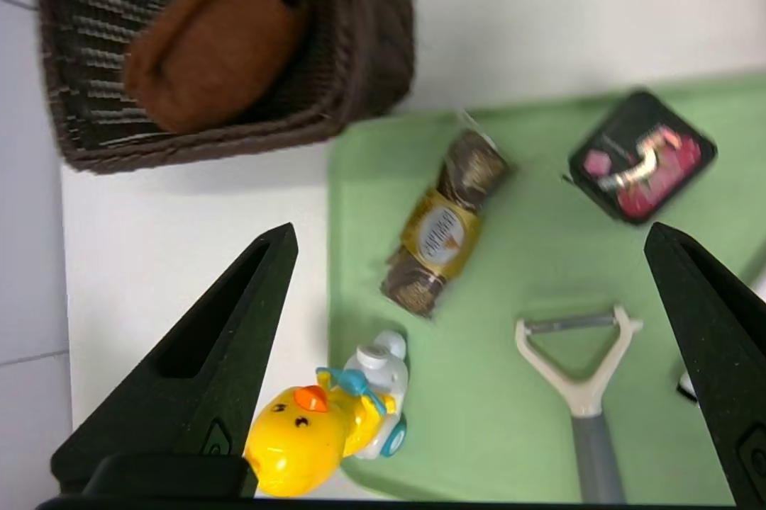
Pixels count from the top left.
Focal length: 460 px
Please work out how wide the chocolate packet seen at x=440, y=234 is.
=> about 44 millimeters
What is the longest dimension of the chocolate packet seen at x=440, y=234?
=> about 114 millimeters
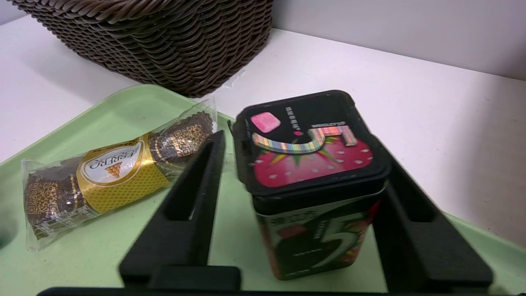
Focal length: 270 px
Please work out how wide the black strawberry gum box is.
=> about 41 millimeters
